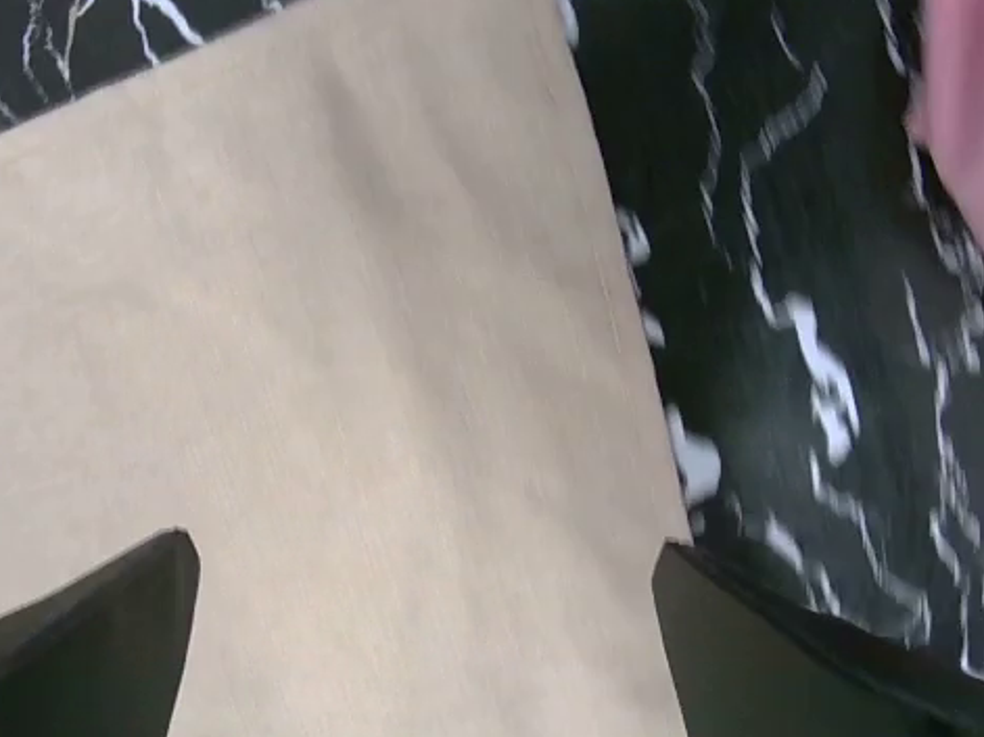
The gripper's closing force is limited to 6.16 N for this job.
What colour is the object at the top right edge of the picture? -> Pink
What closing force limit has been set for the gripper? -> The gripper's closing force is limited to 6.16 N.
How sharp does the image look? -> It is rather soft and blurry, with little fine detail.
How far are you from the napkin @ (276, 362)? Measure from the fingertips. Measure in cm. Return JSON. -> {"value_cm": 16.2}
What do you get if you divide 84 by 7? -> 12
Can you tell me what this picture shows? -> A beige piece of cloth lies on a black surface with white marble-like veins, with two dark gripper fingers at the bottom corners and part of something pink at the upper right.
